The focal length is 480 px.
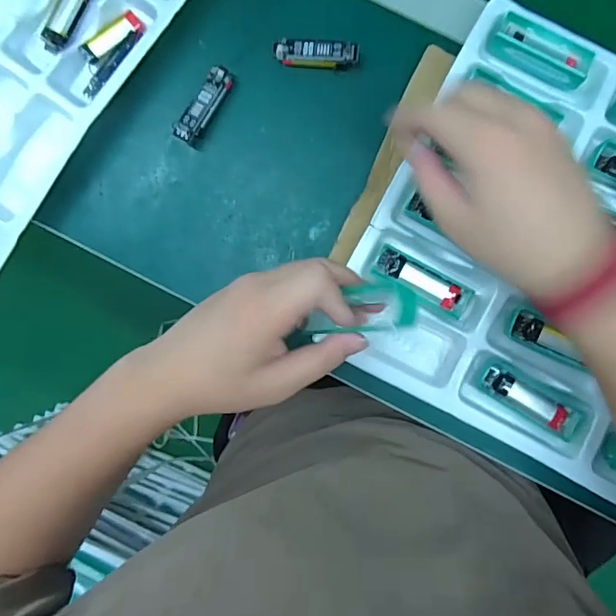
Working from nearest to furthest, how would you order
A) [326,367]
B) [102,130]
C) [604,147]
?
1. [326,367]
2. [604,147]
3. [102,130]

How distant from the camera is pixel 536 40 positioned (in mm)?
354

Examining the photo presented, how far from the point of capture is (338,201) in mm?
396

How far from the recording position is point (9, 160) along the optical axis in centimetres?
42.4

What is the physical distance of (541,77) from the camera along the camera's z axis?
358mm

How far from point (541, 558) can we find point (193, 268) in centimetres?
33.6

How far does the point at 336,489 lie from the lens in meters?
0.315

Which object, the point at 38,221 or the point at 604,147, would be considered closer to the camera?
the point at 604,147

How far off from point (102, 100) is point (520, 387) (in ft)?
1.346

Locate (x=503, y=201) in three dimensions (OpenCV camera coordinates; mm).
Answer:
(101, -55, 233)

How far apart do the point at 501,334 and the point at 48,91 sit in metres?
0.415

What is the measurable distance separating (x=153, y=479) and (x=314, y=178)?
818 millimetres

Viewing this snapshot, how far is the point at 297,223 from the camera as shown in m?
0.400

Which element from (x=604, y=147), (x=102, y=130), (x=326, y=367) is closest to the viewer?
(x=326, y=367)

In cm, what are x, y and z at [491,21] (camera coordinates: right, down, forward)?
(14.6, -22.8, 35.3)

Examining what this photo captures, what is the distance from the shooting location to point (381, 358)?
1.252 ft

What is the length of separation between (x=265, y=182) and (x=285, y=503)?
0.812 ft

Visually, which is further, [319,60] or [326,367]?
[319,60]

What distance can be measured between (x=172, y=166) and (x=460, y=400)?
305 millimetres

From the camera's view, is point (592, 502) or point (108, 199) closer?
point (592, 502)

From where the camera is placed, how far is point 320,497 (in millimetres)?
308

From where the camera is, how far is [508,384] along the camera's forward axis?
369 millimetres

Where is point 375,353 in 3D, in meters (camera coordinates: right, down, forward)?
(0.055, 0.035, 0.382)
